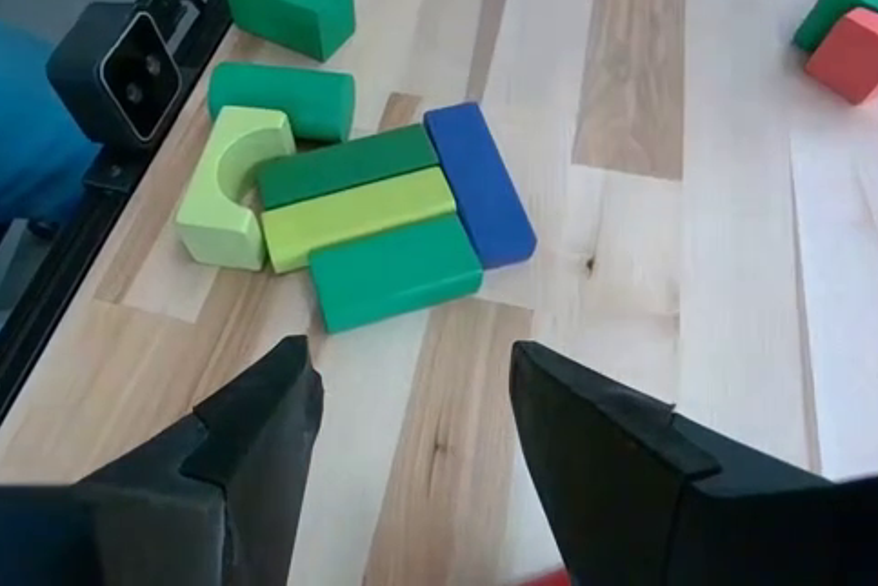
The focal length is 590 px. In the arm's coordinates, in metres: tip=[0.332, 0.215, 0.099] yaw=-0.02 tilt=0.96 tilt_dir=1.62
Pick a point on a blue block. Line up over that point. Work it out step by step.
Blue block: pixel (491, 212)
Going straight down, the gripper lands at: (424, 490)
Gap right in the picture: about 0.033 m
Gap up in the picture: about 0.099 m
Picture right, in the arm's axes = (cos(yaw), sin(yaw)) = (cos(-0.02), sin(-0.02)) = (1.000, -0.020)
Picture up, in the arm's axes = (-sin(yaw), cos(yaw)) = (0.020, 1.000)
Move = gap right * picture right + gap up * picture up = 0.033 * (1.000, -0.020) + 0.099 * (0.020, 1.000) = (0.035, 0.098) m
Goal = tip + move = (0.332, 0.215) + (0.035, 0.098) = (0.367, 0.313) m
Length of the move = sqrt(0.035^2 + 0.098^2) = 0.104 m
Already lined up (within 0.02 m)? 0.104 >= 0.02, so no
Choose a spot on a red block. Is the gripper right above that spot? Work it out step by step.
Red block: pixel (875, 50)
Going straight down, the gripper lands at: (424, 490)
Gap right in the picture: about 0.199 m
Gap up in the picture: about 0.164 m
Picture right, in the arm's axes = (cos(yaw), sin(yaw)) = (cos(-0.02), sin(-0.02)) = (1.000, -0.020)
Picture up, in the arm's axes = (-sin(yaw), cos(yaw)) = (0.020, 1.000)
Move = gap right * picture right + gap up * picture up = 0.199 * (1.000, -0.020) + 0.164 * (0.020, 1.000) = (0.202, 0.160) m
Goal = tip + move = (0.332, 0.215) + (0.202, 0.160) = (0.534, 0.375) m
Length of the move = sqrt(0.202^2 + 0.160^2) = 0.258 m
Lined up (within 0.02 m)? 0.258 >= 0.02, so no
